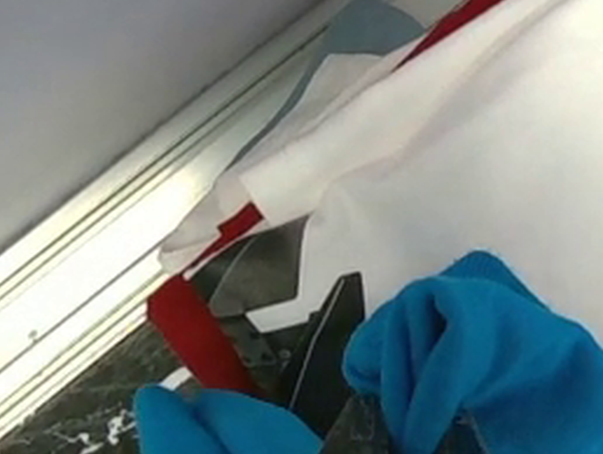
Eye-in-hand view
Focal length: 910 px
Input: Please compute the straight-line distance between the spot at (576, 188) and the spot at (428, 97). I need it in centimeters. No need to be exact.
Output: Roughly 5cm.
Input: I'd like to know the distance between the spot at (99, 263) and the spot at (417, 64). I need it in centimeters. No need to be exact.
Output: Straight line: 19cm.
Input: Which of the spot at (428, 97) or the spot at (232, 10) is the shorter distance from the camera?
Output: The spot at (428, 97) sits closer.
Input: camera distance: the spot at (417, 64) less than the spot at (24, 340)?
Output: yep
Input: camera to the spot at (99, 263) distance pls
I need it in centimeters. No need to be exact.
Output: It's about 41cm away.
